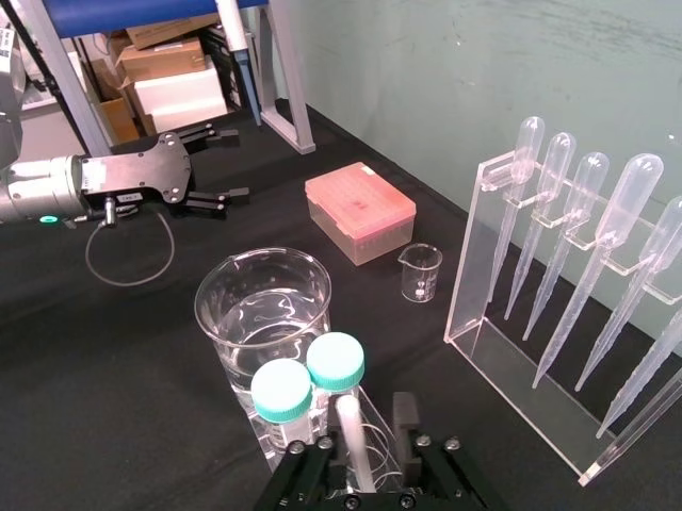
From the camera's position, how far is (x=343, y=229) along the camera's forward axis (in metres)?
0.461

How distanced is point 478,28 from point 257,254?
2.154ft

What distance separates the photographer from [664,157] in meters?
0.563

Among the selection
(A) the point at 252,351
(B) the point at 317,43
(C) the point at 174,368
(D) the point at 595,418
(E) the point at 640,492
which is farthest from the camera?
(B) the point at 317,43

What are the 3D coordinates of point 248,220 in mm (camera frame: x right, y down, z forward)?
(-127, -55, 554)

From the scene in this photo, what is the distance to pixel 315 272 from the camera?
31.7 cm

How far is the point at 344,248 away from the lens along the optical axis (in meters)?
0.489

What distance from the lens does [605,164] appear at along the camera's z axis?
21.1cm

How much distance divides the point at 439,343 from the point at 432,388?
49 millimetres

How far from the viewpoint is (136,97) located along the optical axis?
5.507 feet

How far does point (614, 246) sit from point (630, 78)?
0.486m

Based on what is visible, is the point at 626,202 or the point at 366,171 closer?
the point at 626,202

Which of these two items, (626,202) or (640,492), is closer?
(626,202)

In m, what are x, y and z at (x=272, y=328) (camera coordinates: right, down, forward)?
(-0.061, 0.056, 0.353)

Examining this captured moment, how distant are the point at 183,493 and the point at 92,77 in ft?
8.190

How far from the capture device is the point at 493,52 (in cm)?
73.2

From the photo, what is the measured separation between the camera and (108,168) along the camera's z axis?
1.287ft
